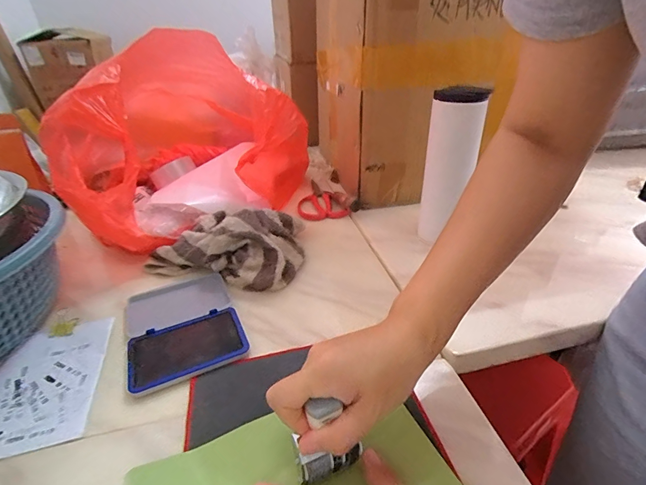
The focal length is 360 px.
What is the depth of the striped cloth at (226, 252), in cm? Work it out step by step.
Edge pixels: (157, 248), (297, 273)
Actual size ~ 21.6 cm
Apparent size = sqrt((297 - 157)**2 + (273 - 248)**2) = 142 px
Distance from the camera = focal length * actual size / apparent size = 360 * 21.6 / 142 = 54.8 cm
